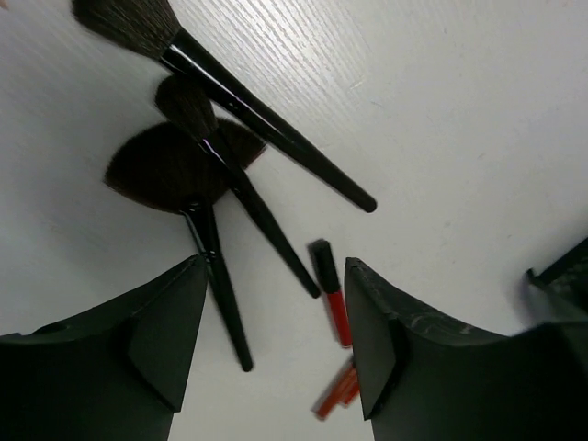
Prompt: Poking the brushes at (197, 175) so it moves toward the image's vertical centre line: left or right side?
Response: left

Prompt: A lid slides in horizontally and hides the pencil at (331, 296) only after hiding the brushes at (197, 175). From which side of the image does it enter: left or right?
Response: left

